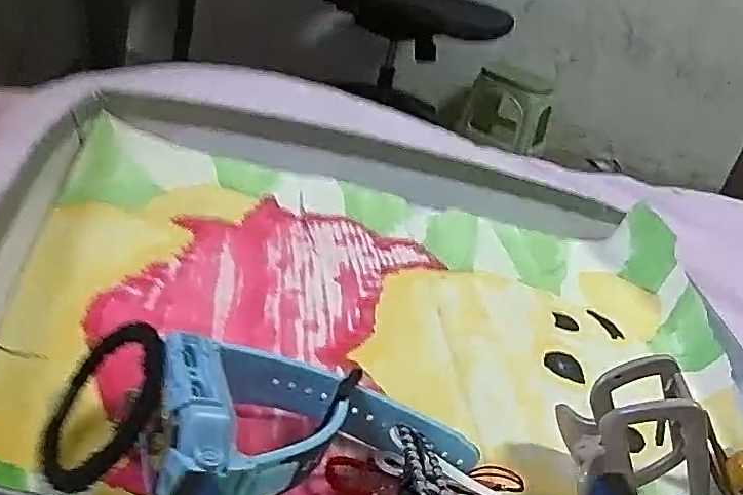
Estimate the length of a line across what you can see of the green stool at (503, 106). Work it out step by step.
Physical size ≈ 28.7 cm
Opposite edges: (467, 95), (549, 120)
Apparent size = √((549 − 467)² + (120 − 95)²) = 86 px
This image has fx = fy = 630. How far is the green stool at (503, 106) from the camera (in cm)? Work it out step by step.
Distance from the camera = focal length × physical size / apparent size = 630 × 28.7 / 86 = 210.2 cm
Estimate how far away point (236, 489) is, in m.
0.156
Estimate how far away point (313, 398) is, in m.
0.202
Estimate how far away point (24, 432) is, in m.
0.172
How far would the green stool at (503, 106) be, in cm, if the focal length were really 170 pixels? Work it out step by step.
Distance from the camera = focal length × physical size / apparent size = 170 × 28.7 / 86 = 56.7 cm
